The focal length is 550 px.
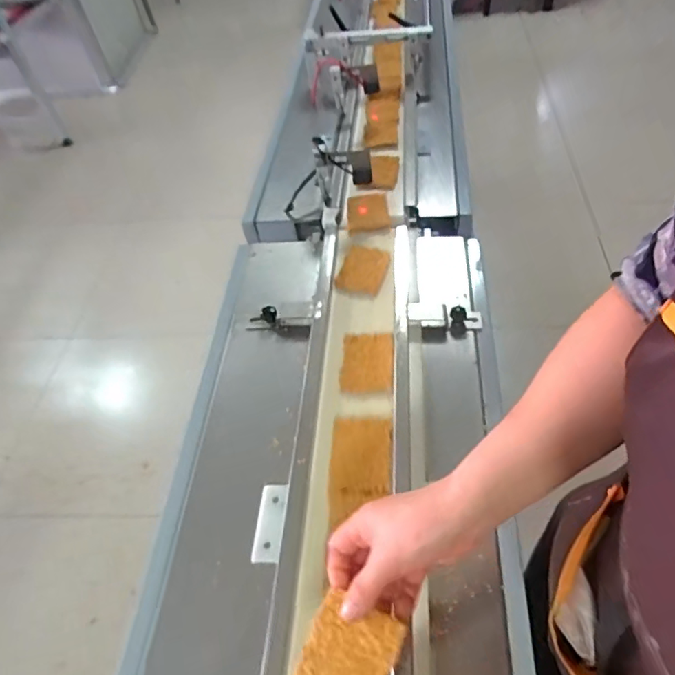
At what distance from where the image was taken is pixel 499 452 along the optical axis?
16.12 inches

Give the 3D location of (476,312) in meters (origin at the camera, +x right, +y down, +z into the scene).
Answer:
(0.196, -0.037, 0.759)

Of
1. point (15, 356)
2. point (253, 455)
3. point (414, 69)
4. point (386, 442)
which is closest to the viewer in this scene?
point (386, 442)

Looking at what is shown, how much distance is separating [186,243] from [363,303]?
1.29 m

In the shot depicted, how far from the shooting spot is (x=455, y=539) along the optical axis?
405 millimetres

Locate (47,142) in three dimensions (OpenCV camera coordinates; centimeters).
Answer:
(-122.4, -83.4, 241.0)

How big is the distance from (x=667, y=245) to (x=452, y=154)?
71.0 centimetres

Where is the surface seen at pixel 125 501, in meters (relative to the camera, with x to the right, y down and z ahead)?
(-0.525, 0.408, 1.436)

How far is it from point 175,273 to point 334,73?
106.3 centimetres

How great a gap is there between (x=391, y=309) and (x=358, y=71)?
52.7cm

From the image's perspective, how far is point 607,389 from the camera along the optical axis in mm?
397

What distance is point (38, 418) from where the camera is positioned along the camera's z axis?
169.4 cm

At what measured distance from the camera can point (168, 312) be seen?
74.17 inches

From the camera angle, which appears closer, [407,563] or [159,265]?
[407,563]

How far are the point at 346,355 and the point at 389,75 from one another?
79.6cm

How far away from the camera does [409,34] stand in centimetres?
112.7

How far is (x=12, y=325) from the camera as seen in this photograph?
1.86 meters

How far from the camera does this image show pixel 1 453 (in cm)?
154.1

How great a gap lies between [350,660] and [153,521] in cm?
111.3

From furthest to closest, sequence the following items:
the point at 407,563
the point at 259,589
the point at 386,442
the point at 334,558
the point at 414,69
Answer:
the point at 414,69 > the point at 386,442 > the point at 259,589 > the point at 334,558 > the point at 407,563

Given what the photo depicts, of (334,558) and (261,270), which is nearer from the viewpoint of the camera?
(334,558)

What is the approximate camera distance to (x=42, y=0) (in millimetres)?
2211

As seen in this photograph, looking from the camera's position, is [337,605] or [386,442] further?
[386,442]
